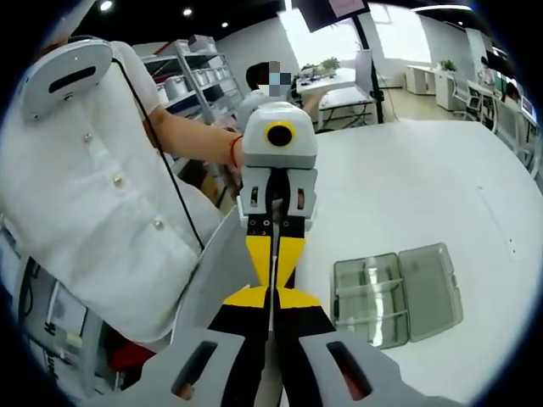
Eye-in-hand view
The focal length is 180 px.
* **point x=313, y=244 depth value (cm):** 37.4
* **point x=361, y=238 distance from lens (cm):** 33.7
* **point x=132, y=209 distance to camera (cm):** 17.2
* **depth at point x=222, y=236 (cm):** 29.2
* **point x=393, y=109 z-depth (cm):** 226.8
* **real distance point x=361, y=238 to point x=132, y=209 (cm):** 39.9
